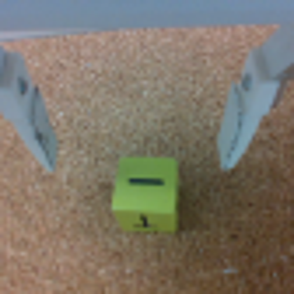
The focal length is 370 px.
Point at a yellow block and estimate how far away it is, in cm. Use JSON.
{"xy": [145, 197], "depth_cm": 20.0}
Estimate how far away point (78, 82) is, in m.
0.29
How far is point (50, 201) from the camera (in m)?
0.24
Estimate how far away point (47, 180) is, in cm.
25.1
